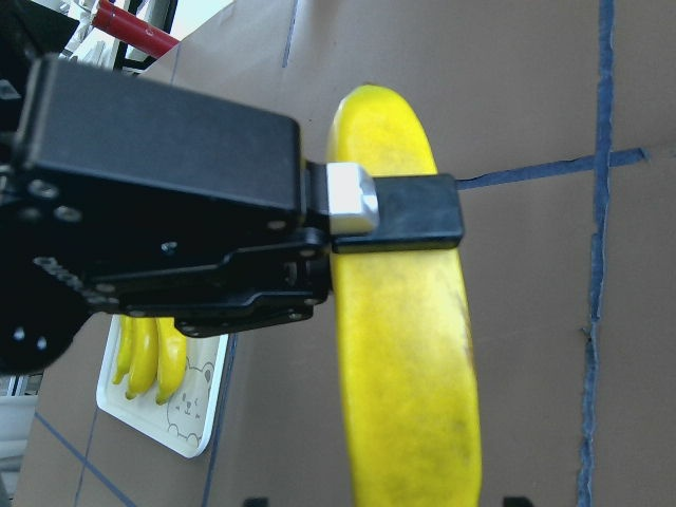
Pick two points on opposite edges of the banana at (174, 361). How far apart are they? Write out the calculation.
Real span ≈ 3.4 cm
Edge pixels: (159, 361), (185, 361)
Span in the image = 185 - 159 = 26 px
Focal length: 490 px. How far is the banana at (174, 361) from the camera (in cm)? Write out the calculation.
Depth = focal length × real span / span in the image = 490 × 3.4 / 26 = 64.1 cm
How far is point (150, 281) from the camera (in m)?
0.13
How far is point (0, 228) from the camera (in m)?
0.11
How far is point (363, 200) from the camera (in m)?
0.13
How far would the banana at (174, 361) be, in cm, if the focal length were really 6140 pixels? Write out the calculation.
Depth = focal length × real span / span in the image = 6140 × 3.4 / 26 = 802.9 cm
